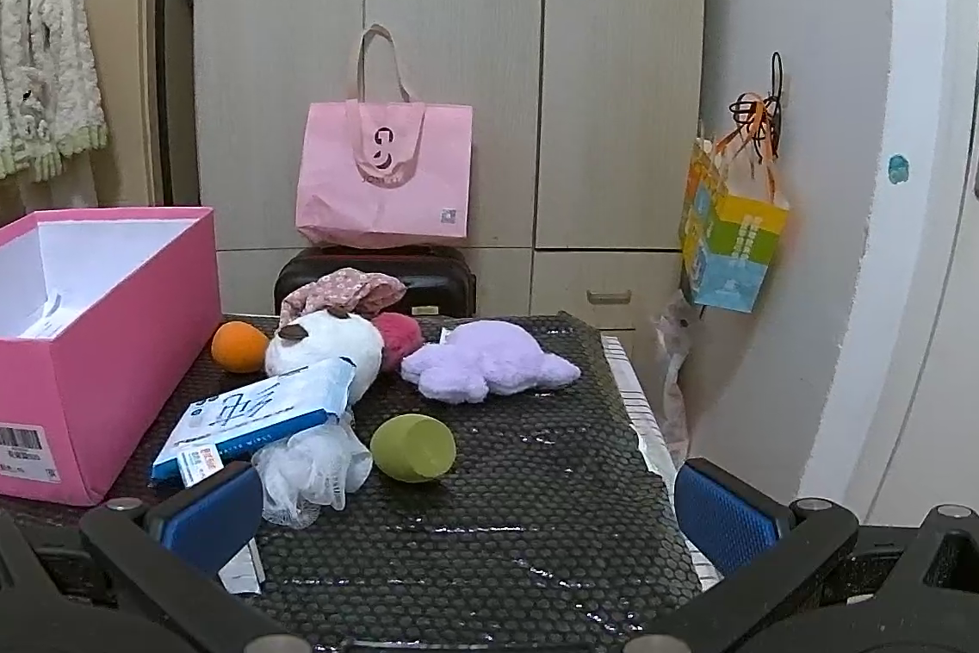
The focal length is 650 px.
If I exchange the positions of the purple plush and the white plush dog, which way does the white plush dog travel in this photo, left or right?

right

Is the purple plush's pixel column index in the image higher than the white plush dog's?

yes

To wedge a folded napkin into the gap between the blue-white tissue pack and the green sponge at (413, 447), which side of the green sponge at (413, 447) should it go against, from the camera's view: left or right?

left

If you swept your gaze across the photo from one side edge to the other, which edge, left or right, should you start from to reach the orange sponge at (239, 345) as late as possible?

right

To centre the blue-white tissue pack by extending the frame, which side should I extend, left or right?

left

